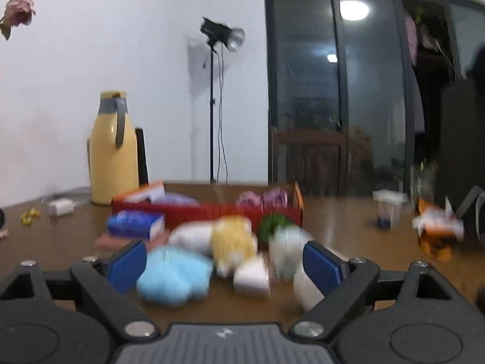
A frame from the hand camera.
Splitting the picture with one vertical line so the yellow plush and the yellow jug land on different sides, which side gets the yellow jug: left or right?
Left
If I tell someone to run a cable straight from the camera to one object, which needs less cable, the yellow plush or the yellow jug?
The yellow plush
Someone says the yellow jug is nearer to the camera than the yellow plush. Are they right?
No
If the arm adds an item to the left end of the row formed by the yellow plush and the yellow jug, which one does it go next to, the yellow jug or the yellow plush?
The yellow jug
